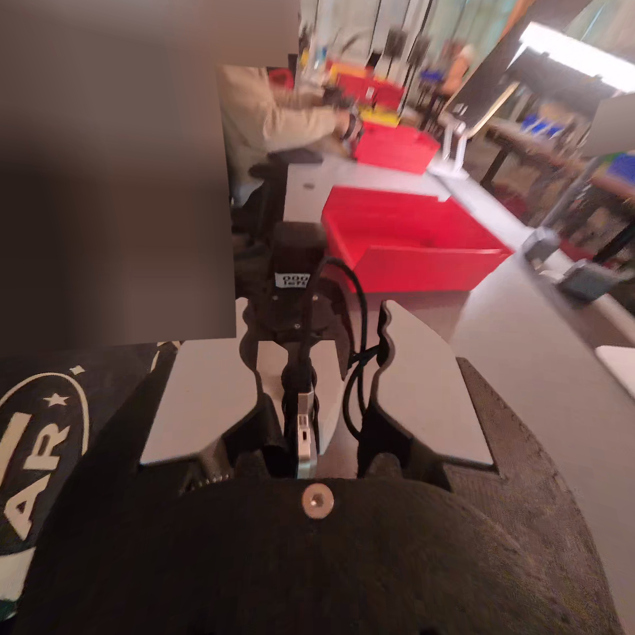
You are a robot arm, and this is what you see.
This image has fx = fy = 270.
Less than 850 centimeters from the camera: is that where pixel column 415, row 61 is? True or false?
true

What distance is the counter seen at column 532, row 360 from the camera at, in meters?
0.433

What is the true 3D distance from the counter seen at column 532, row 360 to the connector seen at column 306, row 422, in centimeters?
43.6

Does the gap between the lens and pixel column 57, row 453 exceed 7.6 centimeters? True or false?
true

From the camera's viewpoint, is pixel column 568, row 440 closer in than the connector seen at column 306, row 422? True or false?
false

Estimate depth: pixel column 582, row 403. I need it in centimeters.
39.2

